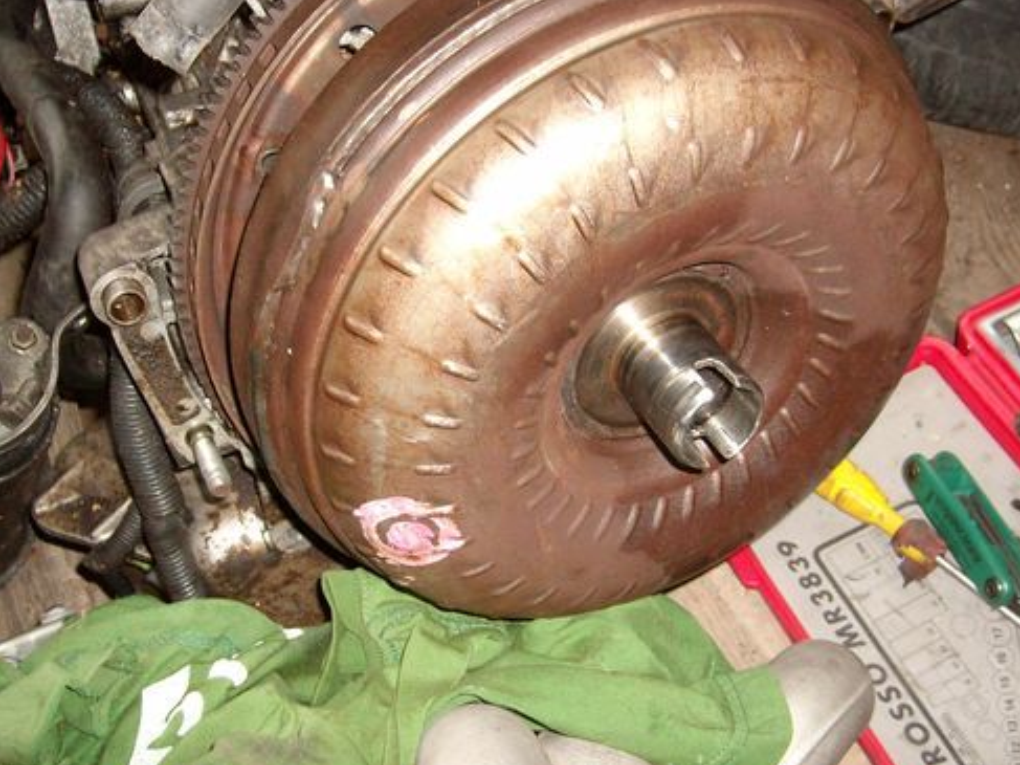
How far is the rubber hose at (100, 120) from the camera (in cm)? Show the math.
Opposite edges: (59, 62), (125, 171)
Real size: about 4.9 cm
Size in the image = sqrt((125 - 59)^2 + (171 - 62)^2) = 127 px
Focal length: about 1360 px
Depth = focal length * real size / size in the image = 1360 * 4.9 / 127 = 52.5 cm
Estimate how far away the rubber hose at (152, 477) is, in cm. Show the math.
Opposite edges: (113, 353), (194, 599)
Real size: about 11.3 cm
Size in the image = sqrt((194 - 113)^2 + (599 - 353)^2) = 259 px
Depth = focal length * real size / size in the image = 1360 * 11.3 / 259 = 59.3 cm
